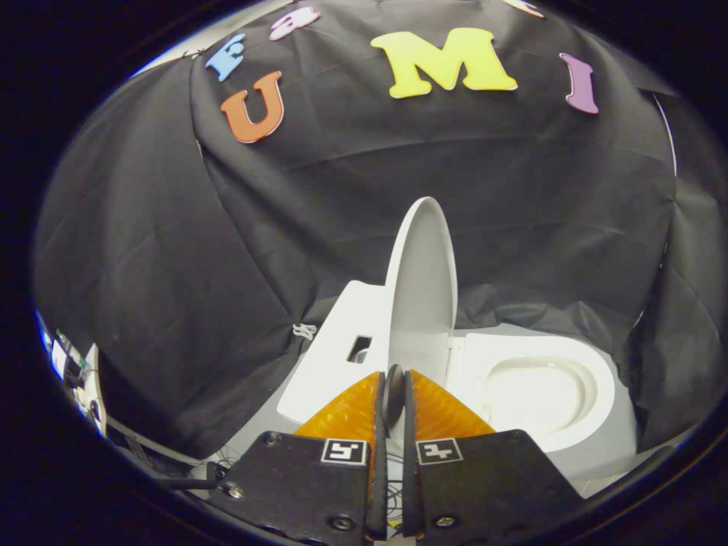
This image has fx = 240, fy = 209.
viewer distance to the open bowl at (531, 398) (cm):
44
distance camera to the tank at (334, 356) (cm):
40
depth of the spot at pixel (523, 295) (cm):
101
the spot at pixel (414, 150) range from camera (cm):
72
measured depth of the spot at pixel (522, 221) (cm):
78
